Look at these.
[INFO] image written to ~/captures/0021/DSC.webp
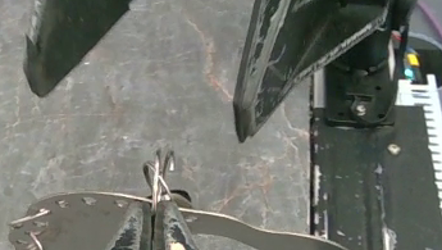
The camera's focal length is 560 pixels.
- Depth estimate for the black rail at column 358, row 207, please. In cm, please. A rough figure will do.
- 53 cm.
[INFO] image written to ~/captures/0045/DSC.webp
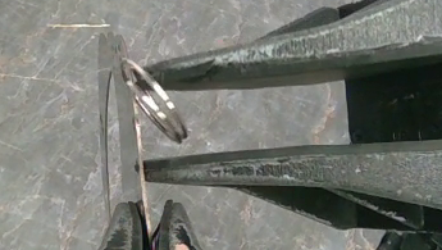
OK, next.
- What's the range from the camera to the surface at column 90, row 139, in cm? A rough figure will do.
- 52 cm.
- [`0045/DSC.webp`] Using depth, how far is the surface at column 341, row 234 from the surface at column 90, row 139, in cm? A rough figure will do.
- 26 cm.
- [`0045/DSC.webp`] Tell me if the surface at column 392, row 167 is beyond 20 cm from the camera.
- No.
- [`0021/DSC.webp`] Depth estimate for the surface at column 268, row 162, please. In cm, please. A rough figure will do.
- 56 cm.
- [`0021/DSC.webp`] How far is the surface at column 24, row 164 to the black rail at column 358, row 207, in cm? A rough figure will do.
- 34 cm.
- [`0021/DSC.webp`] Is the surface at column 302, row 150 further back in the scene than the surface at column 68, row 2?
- Yes.
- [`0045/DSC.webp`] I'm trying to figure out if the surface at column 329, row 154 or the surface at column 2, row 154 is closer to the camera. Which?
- The surface at column 329, row 154.
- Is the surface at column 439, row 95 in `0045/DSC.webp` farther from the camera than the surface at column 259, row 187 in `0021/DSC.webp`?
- No.
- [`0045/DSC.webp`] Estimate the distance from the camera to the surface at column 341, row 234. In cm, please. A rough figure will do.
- 55 cm.
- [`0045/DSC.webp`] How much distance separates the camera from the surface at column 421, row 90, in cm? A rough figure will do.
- 16 cm.
